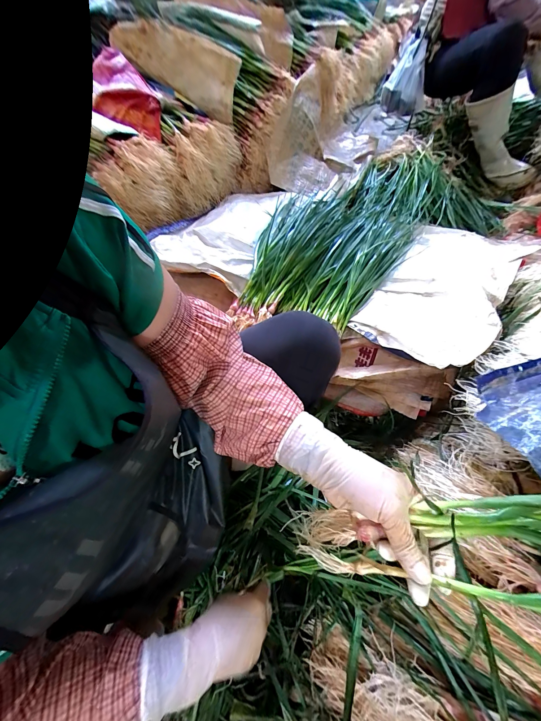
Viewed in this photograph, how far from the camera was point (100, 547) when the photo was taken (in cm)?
22.9

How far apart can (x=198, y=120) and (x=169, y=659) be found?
123.0cm

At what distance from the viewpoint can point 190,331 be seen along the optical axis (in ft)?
0.969

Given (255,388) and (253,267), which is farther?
(253,267)

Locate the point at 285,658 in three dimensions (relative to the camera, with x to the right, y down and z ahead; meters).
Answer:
(0.022, 0.435, 0.405)

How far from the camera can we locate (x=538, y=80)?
140.4cm

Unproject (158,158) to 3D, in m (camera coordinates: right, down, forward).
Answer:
(-0.337, -0.604, 0.832)

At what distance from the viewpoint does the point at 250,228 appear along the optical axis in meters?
0.872

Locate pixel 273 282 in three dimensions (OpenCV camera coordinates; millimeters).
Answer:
(9, -213, 756)

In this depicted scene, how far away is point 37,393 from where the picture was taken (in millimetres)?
167

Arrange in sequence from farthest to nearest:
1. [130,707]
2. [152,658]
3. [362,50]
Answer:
1. [362,50]
2. [152,658]
3. [130,707]

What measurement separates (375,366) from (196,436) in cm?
41.9

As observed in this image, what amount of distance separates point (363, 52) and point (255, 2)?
1.965 ft

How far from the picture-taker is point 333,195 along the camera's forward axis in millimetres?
950

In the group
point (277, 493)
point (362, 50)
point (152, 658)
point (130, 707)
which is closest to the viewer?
point (130, 707)

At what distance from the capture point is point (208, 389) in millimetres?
325

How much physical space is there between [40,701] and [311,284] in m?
0.789

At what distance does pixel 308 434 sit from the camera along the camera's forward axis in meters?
0.302

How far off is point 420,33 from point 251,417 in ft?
5.140

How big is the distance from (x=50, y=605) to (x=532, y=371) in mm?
517

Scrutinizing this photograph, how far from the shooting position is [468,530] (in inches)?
10.18

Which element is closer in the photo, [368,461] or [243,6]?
[368,461]

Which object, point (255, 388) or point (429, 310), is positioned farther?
point (429, 310)
